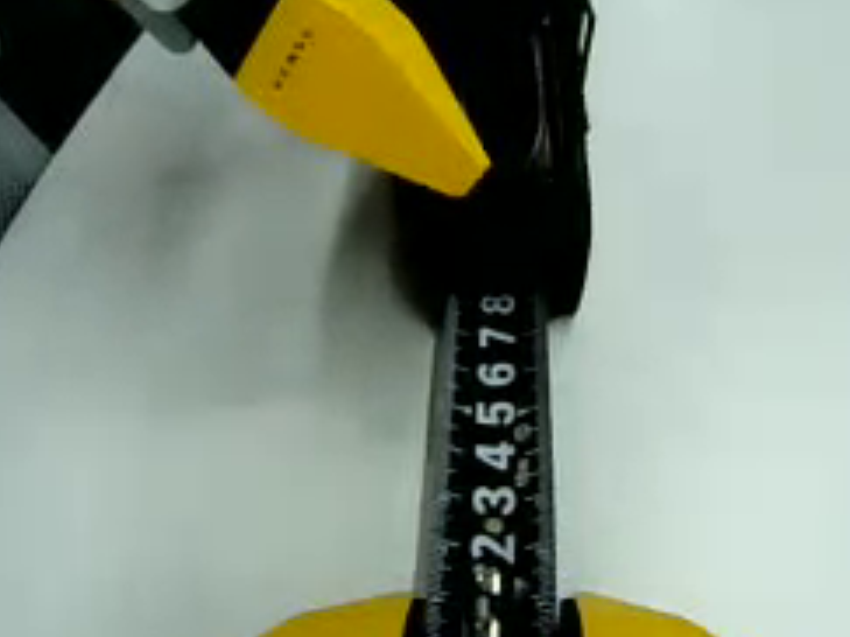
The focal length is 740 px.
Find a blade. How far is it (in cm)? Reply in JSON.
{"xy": [491, 481], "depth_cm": 13.4}
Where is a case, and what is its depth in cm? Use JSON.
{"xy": [533, 180], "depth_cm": 17.2}
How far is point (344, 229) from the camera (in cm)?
22.3
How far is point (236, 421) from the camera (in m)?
0.174
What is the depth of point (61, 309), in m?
0.211
